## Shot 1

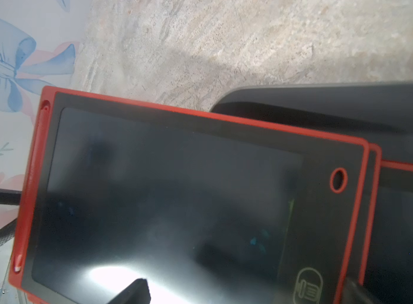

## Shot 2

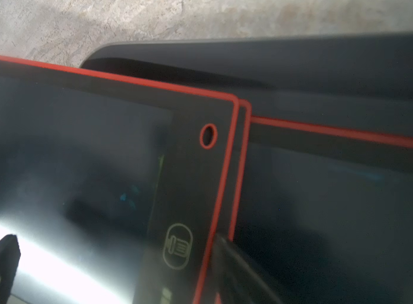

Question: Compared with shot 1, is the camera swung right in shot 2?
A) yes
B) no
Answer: A

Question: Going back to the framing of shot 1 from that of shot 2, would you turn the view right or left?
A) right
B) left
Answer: B

